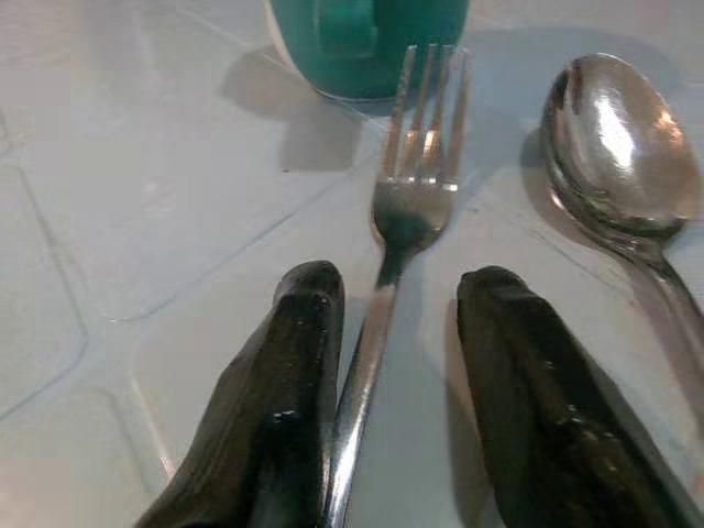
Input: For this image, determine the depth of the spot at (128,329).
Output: Approximately 11.3 centimetres.
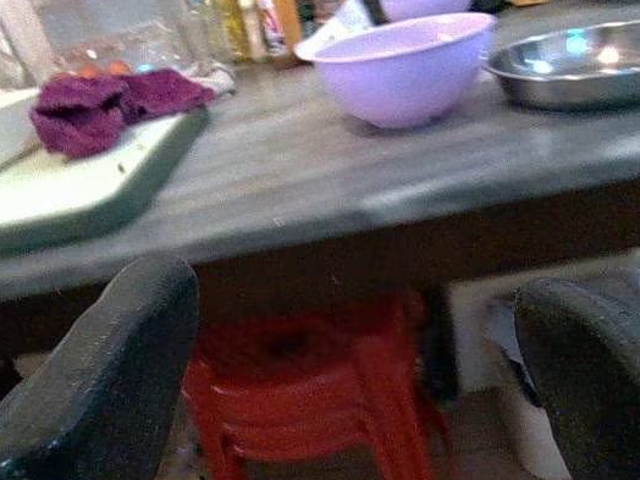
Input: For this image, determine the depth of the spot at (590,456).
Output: Approximately 7.6 centimetres.
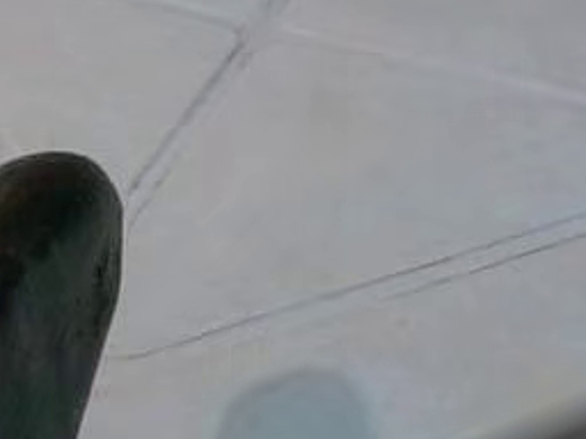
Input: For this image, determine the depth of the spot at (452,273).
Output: Approximately 16.4 centimetres.
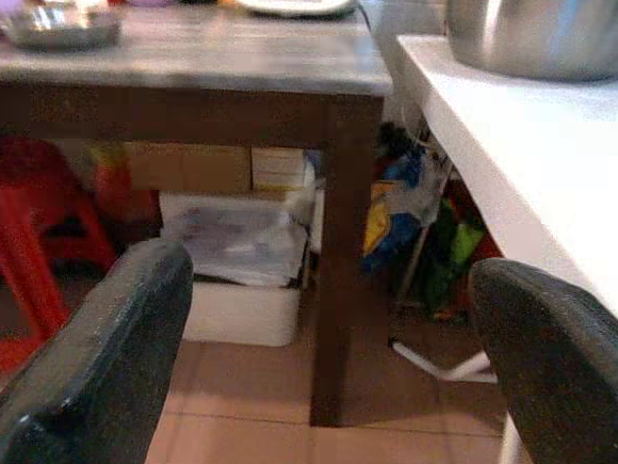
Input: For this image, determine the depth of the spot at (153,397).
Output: Approximately 7.7 centimetres.
